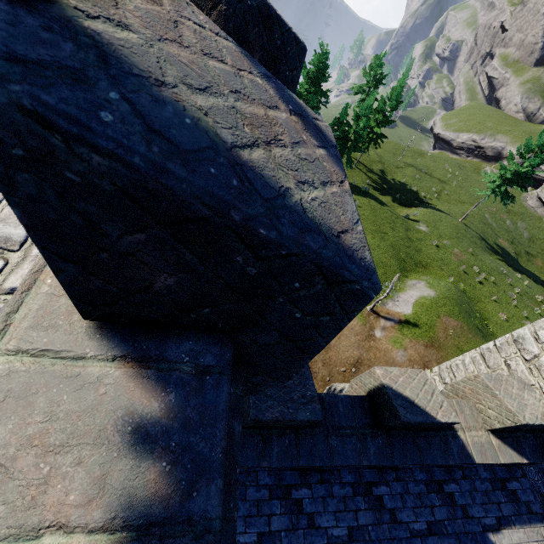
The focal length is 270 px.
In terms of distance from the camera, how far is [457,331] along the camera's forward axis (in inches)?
870

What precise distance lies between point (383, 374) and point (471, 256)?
115 feet

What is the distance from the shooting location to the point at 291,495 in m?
6.32

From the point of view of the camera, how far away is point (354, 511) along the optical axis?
254 inches

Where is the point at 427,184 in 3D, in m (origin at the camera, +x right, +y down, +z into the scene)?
(26.86, -15.15, 46.84)

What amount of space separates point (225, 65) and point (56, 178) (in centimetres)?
97

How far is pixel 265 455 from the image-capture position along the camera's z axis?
17.1 feet

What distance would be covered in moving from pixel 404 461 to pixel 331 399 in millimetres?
1871

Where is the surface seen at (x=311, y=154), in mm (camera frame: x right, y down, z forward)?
(194, -578, 1336)

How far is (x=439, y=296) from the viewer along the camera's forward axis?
24.2 meters

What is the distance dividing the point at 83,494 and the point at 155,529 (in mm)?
256

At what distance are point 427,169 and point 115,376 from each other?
6002 centimetres

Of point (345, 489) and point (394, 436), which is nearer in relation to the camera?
point (394, 436)

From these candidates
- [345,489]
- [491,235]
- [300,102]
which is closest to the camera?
[300,102]

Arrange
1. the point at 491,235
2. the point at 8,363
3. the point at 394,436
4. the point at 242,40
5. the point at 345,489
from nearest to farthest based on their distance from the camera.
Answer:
the point at 8,363 → the point at 242,40 → the point at 394,436 → the point at 345,489 → the point at 491,235

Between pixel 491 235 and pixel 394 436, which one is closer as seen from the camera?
pixel 394 436

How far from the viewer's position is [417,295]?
24.3 meters

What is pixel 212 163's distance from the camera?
30.6 inches

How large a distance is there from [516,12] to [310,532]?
10518 cm

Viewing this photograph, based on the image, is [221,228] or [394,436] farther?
[394,436]

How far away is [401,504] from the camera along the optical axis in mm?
6742

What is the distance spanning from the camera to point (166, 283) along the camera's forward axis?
0.98 meters

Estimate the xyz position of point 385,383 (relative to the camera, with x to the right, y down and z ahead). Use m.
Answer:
(2.49, 2.45, 5.97)
